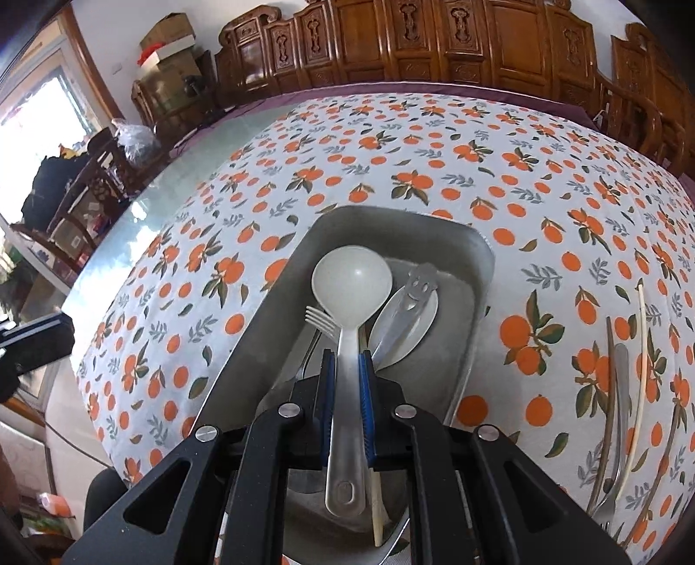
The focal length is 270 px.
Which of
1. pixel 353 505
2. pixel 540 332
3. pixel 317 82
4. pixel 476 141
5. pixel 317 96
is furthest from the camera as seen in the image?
pixel 317 82

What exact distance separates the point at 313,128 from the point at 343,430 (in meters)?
0.497

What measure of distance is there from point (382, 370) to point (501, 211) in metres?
0.191

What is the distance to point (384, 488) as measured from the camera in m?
0.130

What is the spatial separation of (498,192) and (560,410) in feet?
0.720

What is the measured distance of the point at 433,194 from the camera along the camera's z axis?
255 millimetres

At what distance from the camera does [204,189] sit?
15.85 inches

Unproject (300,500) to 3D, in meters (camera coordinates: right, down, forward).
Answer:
(-0.030, 0.134, 0.133)

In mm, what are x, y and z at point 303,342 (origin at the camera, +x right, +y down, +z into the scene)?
(-32, 36, 196)

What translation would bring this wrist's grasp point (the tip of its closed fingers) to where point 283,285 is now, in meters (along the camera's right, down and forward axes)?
(-0.041, -0.042, 0.040)

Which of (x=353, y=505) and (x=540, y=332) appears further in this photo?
(x=540, y=332)

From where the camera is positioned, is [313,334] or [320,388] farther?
[313,334]

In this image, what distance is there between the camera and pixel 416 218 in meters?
0.171

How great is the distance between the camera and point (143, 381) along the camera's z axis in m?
0.212

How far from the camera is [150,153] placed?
1185 mm

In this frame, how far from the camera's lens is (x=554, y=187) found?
0.225 metres

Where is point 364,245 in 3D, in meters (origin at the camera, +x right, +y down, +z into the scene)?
(0.014, -0.038, 0.209)

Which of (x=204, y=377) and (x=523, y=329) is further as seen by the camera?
(x=204, y=377)

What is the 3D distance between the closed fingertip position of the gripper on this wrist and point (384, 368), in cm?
5.0

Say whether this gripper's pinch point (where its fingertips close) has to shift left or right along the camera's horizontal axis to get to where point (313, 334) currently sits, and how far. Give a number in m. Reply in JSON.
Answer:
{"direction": "left", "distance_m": 0.026}

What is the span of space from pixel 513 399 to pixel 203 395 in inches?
9.22

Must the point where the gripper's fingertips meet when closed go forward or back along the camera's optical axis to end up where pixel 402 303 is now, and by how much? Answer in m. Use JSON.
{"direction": "forward", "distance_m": 0.042}

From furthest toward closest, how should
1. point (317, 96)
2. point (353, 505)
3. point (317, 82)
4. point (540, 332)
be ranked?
point (317, 82) → point (317, 96) → point (540, 332) → point (353, 505)

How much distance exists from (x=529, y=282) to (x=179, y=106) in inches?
76.65

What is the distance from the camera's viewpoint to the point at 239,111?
120.2 cm

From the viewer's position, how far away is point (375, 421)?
0.077 meters

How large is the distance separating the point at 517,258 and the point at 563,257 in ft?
0.166
